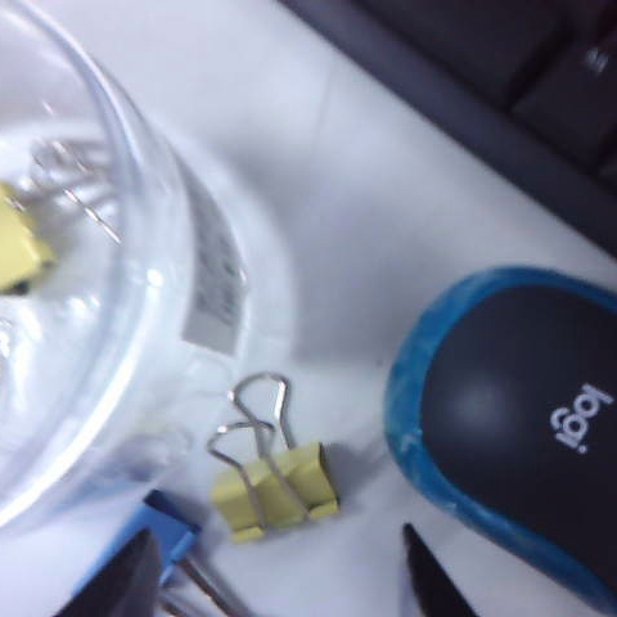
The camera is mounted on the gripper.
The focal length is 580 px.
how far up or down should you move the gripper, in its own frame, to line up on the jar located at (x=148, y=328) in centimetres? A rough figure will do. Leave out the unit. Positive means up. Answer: 3
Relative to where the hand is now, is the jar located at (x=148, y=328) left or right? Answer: left
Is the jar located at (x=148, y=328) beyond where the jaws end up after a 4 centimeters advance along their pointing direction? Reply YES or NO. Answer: NO
